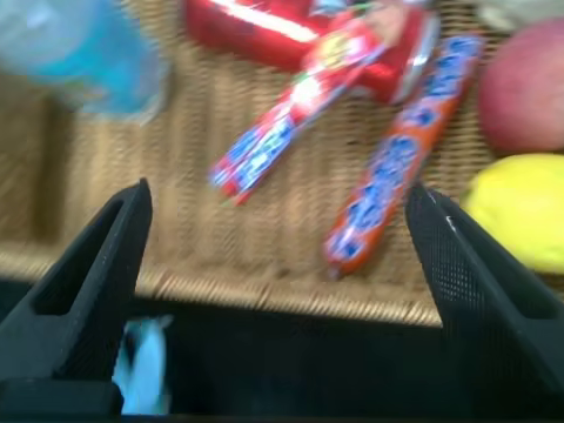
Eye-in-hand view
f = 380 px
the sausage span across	0.027 m.
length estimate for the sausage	0.166 m.
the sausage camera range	0.229 m.
